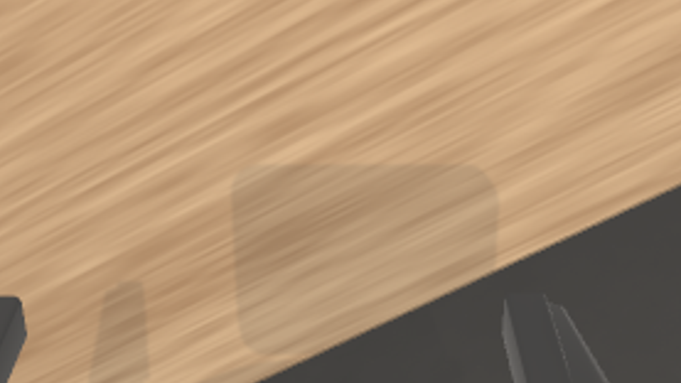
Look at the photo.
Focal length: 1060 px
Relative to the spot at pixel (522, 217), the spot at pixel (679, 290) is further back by 506 mm.
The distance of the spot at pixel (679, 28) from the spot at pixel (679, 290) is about 561 mm.
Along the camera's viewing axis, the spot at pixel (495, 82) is 216 mm out.
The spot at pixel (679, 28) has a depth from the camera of 211 mm.
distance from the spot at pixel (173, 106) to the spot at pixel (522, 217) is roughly 79 mm
